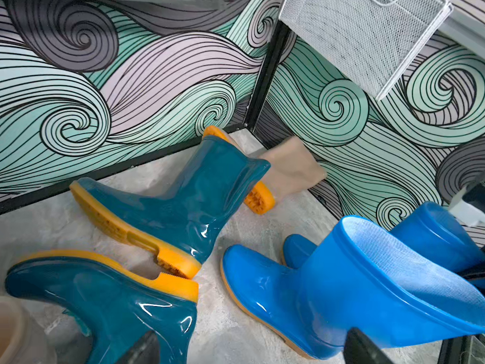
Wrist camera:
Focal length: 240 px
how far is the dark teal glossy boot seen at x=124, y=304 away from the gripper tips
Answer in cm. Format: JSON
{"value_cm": 27.8}
